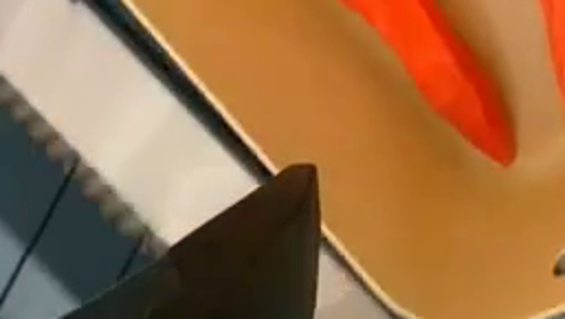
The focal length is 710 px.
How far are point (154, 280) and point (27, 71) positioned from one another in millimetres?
369

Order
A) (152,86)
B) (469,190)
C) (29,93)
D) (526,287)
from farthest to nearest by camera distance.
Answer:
(29,93)
(152,86)
(469,190)
(526,287)

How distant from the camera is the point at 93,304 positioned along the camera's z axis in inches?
2.80

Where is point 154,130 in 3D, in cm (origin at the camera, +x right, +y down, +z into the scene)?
(-6.5, -1.6, 38.5)

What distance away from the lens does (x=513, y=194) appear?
0.905 feet

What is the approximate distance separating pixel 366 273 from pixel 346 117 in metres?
0.060

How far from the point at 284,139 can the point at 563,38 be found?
10.2 centimetres

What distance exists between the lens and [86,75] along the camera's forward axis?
0.391m

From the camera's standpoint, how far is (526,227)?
0.257 m

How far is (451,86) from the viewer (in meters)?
0.262

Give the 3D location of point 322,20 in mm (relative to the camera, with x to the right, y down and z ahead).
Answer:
(16, -55, 282)

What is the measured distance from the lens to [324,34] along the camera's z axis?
282 millimetres

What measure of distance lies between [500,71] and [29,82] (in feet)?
0.888

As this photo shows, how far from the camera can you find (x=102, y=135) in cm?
40.8

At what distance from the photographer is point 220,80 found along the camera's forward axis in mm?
252

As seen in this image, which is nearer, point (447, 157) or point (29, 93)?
point (447, 157)

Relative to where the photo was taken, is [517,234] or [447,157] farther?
[447,157]

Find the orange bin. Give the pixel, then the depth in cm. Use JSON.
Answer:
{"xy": [339, 227], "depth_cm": 25.3}
